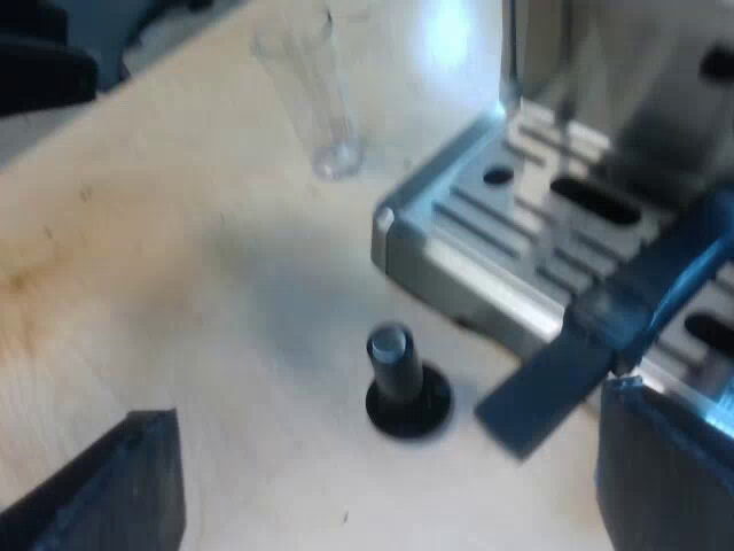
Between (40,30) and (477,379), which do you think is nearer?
(40,30)

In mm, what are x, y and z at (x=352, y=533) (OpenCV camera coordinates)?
(-13, 130, 374)

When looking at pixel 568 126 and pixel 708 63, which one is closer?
pixel 708 63

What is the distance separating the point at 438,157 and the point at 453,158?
1.1 cm

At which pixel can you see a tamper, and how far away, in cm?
(404,388), 37.4 cm

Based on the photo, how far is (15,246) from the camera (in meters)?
0.563

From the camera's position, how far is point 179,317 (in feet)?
1.593

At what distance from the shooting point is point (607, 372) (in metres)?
0.225

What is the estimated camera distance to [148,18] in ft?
3.944

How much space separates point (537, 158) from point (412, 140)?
0.140 m

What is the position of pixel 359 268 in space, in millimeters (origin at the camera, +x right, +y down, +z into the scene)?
(-12, -14, 480)

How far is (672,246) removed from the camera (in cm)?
25.2

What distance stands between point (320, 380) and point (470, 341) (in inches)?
3.76

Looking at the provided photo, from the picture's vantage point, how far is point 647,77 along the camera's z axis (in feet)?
1.232

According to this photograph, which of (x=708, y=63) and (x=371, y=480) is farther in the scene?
(x=371, y=480)

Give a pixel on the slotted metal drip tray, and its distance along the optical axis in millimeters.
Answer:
(539, 207), 406 millimeters

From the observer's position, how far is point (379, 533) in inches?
14.60

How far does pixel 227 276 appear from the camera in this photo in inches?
19.67

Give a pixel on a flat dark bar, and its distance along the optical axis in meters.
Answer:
(551, 390), 0.223 meters

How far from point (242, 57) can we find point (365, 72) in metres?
0.129
